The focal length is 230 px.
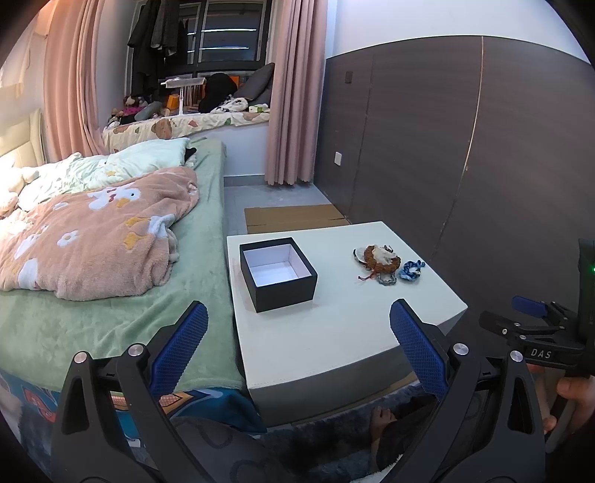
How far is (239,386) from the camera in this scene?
26.2 centimetres

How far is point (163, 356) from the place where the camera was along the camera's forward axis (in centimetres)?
6.5

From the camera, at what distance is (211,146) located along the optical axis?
1.355 meters

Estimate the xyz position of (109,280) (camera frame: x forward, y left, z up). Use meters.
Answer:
(0.310, 0.346, -0.078)

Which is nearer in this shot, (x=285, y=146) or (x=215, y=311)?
(x=215, y=311)

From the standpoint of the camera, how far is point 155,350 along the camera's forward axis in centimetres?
6.6

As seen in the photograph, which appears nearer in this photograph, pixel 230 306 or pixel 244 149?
pixel 230 306

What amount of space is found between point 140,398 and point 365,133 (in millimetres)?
1456

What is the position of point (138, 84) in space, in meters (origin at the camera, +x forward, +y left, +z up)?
(1.402, 1.524, 1.471)

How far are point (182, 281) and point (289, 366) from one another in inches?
10.26

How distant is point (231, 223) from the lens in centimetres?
145.5

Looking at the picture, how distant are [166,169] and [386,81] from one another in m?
1.163

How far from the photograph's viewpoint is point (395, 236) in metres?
0.596

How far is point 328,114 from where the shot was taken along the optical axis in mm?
1656

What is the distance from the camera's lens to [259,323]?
1.130ft

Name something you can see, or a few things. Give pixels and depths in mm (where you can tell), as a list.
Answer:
- brown bead bracelet (387,269)
- bed (112,297): 321 mm
- pink blanket (93,238)
- white table (335,334): 335 mm
- open black box (278,273): 443 mm
- blue braided bracelet (411,268)

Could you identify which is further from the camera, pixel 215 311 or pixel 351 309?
pixel 351 309

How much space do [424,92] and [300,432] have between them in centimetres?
136.6
